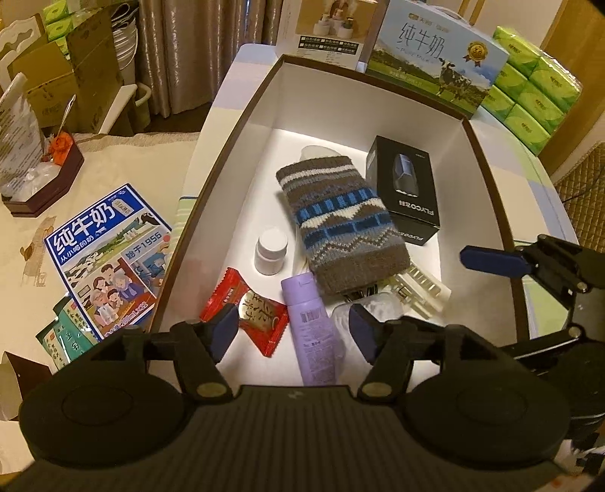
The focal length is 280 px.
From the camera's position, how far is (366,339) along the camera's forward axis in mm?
115

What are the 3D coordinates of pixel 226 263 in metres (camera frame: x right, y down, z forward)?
(-0.067, 0.022, 0.265)

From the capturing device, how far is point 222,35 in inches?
44.61

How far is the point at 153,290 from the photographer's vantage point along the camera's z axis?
40.0cm

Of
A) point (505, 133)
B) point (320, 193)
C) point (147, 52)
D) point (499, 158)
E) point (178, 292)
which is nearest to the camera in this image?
point (178, 292)

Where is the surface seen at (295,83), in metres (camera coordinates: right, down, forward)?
(0.000, -0.193, 0.309)

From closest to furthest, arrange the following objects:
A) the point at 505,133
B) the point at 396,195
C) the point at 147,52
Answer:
1. the point at 396,195
2. the point at 505,133
3. the point at 147,52

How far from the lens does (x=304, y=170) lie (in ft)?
0.91

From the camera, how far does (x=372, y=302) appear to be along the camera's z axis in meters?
0.22

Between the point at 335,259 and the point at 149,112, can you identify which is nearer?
the point at 335,259

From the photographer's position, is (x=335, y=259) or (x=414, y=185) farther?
(x=414, y=185)

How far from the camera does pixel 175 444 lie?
40 millimetres

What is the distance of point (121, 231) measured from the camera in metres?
0.45

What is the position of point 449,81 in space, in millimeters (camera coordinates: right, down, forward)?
(327, -337, 463)

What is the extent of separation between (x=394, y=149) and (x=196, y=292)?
286 millimetres

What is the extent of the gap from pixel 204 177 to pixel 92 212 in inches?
12.89

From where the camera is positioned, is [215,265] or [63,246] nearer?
[215,265]

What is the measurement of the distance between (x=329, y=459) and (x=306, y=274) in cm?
19.0

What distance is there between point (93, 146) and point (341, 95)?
76.8 cm

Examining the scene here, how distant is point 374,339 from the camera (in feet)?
0.34

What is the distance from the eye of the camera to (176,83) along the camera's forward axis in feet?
4.21

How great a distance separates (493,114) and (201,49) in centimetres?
139.8

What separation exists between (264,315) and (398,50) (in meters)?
0.55
